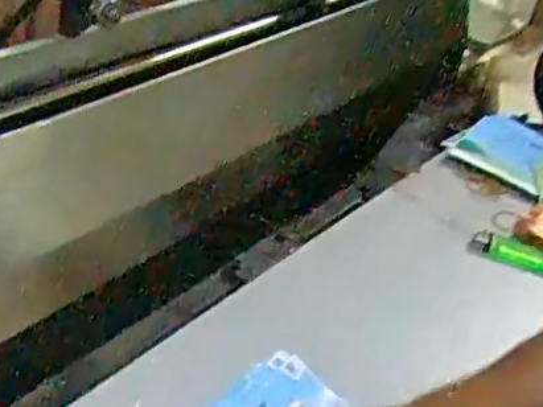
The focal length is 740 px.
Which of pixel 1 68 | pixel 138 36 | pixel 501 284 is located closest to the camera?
pixel 1 68

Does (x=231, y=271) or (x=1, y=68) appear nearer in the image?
(x=1, y=68)

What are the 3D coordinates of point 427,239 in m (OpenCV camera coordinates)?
(0.157, 0.037, 0.754)

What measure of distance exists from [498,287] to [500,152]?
21.6 centimetres

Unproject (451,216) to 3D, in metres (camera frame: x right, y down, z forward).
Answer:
(0.191, 0.013, 0.796)

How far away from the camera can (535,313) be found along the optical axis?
0.73m

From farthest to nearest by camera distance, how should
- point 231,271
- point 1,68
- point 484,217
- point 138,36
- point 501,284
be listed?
point 231,271, point 484,217, point 501,284, point 138,36, point 1,68

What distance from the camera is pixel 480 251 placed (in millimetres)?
752

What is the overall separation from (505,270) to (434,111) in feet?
3.65

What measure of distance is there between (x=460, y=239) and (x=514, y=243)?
0.180 ft

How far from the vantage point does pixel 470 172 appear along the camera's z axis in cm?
86.5

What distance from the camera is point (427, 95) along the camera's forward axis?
173.4 centimetres

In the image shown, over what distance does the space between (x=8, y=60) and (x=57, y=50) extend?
0.04m

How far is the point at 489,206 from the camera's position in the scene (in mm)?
834

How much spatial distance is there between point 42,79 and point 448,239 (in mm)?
422

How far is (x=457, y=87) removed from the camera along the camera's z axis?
5.363 ft

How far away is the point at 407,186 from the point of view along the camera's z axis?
0.85m

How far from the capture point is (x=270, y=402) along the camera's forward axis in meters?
0.51

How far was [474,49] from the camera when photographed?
4.953 feet

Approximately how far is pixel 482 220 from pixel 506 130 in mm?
162

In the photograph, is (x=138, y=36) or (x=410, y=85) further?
(x=410, y=85)

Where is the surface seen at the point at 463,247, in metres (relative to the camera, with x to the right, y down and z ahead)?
(0.192, 0.044, 0.752)

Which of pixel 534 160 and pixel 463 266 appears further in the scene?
pixel 534 160
